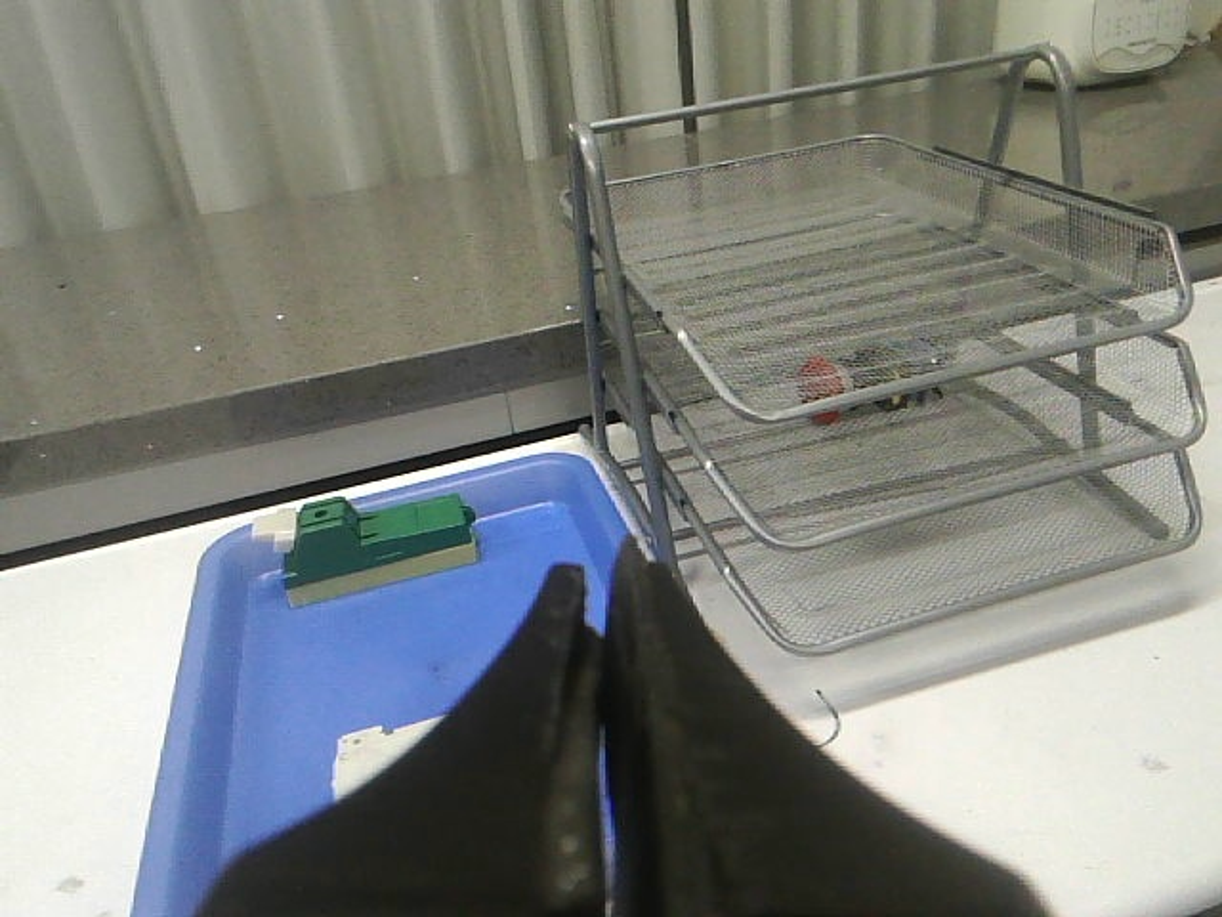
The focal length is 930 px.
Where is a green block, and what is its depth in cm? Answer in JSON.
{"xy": [346, 553], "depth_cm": 58.5}
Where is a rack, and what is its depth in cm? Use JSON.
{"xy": [888, 362], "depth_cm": 45.4}
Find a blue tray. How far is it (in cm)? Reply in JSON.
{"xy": [277, 679], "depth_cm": 53.3}
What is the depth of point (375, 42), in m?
1.222
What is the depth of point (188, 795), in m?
0.436
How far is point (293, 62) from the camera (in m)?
1.191
